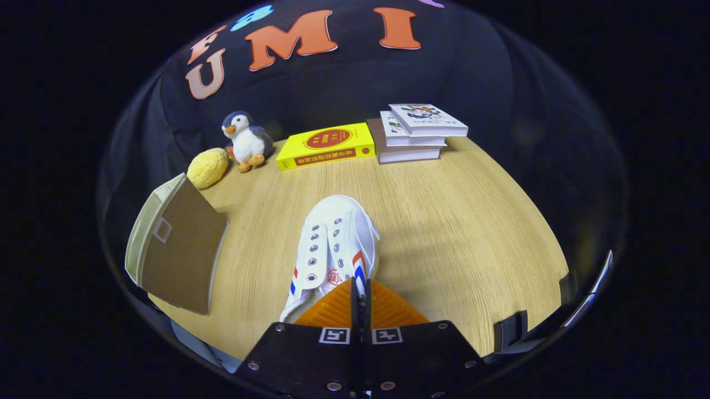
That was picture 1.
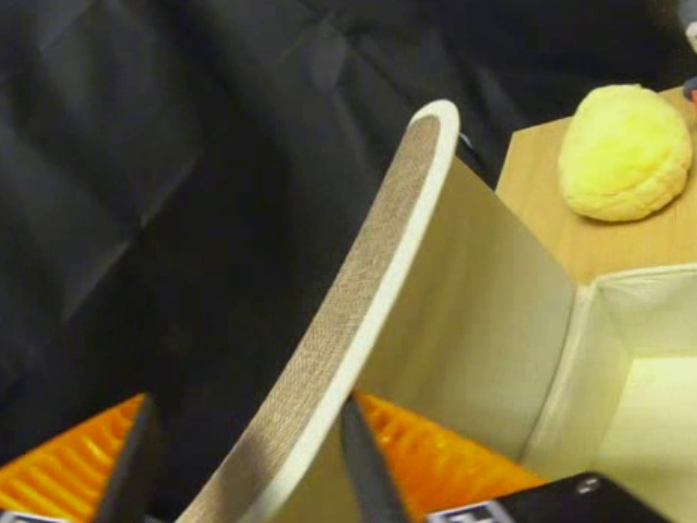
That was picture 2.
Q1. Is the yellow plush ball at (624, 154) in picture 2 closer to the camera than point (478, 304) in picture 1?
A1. nope

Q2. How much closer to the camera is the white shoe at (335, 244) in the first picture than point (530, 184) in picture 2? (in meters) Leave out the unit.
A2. 0.581

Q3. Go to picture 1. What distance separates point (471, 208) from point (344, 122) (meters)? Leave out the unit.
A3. 0.619

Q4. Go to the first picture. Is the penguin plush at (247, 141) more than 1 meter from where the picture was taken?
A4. nope

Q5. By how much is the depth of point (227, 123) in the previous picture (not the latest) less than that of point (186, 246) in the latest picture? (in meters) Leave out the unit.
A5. 0.469

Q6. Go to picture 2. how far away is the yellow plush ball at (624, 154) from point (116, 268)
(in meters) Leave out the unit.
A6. 0.778

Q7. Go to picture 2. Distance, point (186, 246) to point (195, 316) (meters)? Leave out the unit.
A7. 0.152

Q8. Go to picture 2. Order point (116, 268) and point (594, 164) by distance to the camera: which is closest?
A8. point (594, 164)

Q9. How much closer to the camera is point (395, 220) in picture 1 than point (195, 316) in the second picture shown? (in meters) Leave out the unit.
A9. 0.584

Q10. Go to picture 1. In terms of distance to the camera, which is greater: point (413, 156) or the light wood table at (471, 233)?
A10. point (413, 156)

